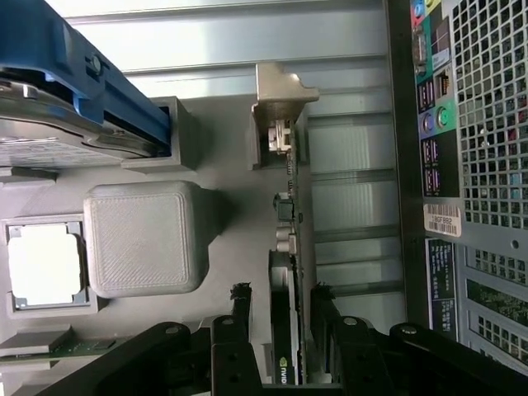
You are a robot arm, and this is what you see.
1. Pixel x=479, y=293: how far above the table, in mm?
36
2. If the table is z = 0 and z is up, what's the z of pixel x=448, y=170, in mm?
45
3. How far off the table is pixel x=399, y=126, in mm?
17
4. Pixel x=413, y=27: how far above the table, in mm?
22
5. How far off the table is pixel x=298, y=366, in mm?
77
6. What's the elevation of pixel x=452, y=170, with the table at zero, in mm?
48
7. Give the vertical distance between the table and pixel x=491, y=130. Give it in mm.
80
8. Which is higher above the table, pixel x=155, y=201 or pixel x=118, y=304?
pixel x=155, y=201
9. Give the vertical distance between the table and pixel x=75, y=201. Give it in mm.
0
